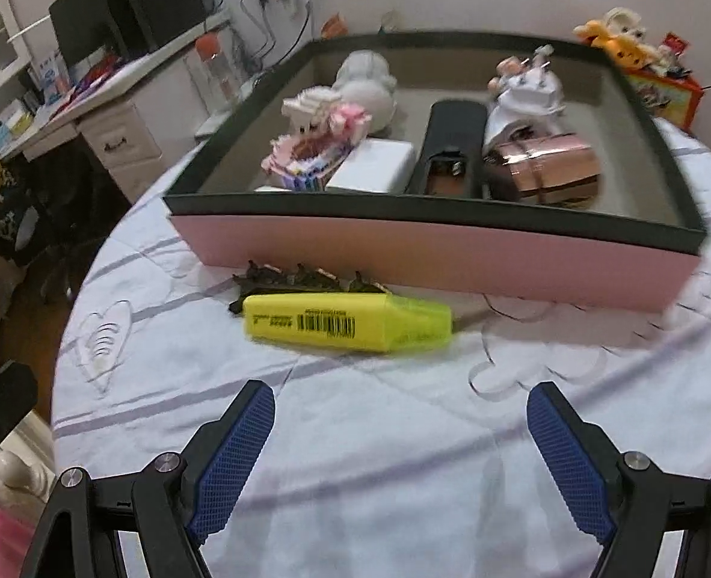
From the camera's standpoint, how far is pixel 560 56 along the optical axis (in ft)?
0.791

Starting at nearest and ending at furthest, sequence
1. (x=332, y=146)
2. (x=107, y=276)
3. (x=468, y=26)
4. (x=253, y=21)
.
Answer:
(x=332, y=146)
(x=107, y=276)
(x=468, y=26)
(x=253, y=21)

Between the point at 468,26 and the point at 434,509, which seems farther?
the point at 468,26

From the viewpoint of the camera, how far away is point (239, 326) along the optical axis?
19.8 centimetres

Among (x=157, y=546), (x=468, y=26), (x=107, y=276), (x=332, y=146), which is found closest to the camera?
(x=157, y=546)

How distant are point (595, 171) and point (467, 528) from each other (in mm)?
179

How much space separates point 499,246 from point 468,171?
0.075 meters

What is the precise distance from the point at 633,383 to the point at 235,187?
268mm

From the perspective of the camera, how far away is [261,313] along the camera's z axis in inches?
7.23

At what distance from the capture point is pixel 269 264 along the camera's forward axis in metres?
0.209

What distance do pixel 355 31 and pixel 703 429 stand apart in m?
1.254

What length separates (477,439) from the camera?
13.8 centimetres

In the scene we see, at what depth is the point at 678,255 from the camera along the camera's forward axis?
113 mm

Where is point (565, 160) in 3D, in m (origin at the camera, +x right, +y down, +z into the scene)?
(0.104, -0.065, 0.157)

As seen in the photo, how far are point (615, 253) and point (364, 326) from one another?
11.6cm

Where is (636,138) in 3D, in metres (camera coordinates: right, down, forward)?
(0.179, -0.100, 0.175)

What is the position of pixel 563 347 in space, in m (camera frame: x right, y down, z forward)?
(0.095, 0.027, 0.151)

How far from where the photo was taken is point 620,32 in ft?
1.773

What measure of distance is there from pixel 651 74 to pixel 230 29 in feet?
4.295

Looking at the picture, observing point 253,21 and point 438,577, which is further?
point 253,21

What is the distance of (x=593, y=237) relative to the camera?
0.416ft

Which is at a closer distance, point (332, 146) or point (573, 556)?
point (573, 556)

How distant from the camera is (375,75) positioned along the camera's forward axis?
25.0 centimetres
